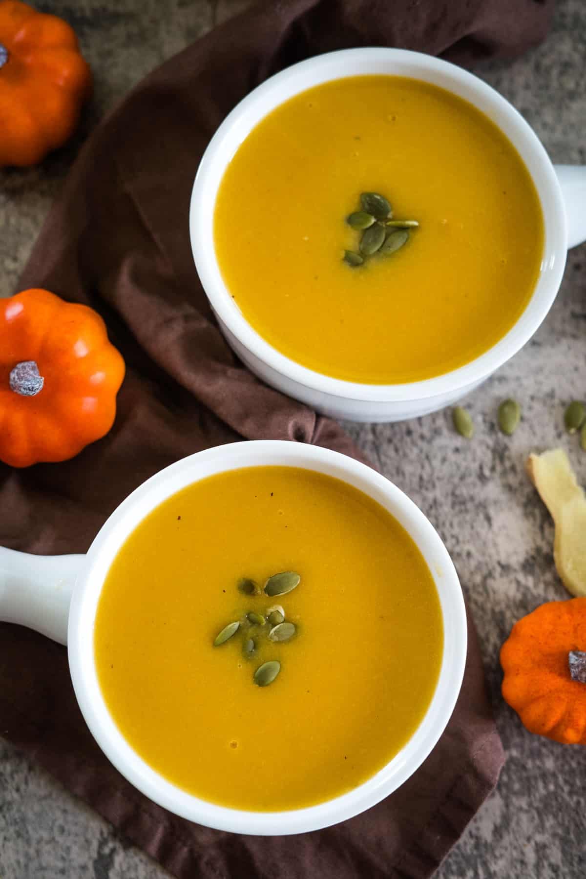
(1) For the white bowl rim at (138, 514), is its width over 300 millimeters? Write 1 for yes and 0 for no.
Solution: 0
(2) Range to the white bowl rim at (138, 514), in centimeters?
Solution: It's 43.8 centimeters away.
